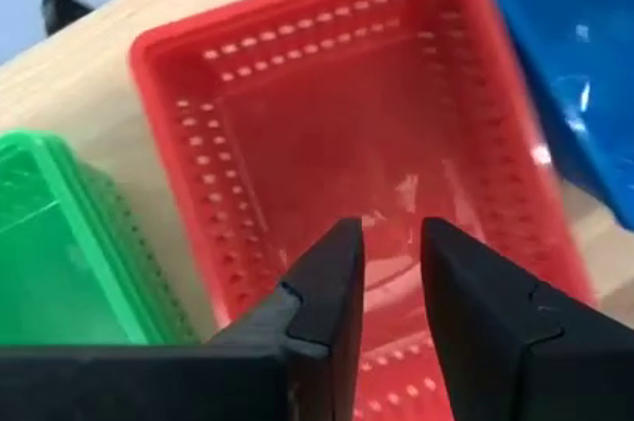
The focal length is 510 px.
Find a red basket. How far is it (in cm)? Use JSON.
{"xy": [365, 135], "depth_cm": 23.0}
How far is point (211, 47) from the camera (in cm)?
18.7
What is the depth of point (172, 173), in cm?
16.7
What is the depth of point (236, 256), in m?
0.187
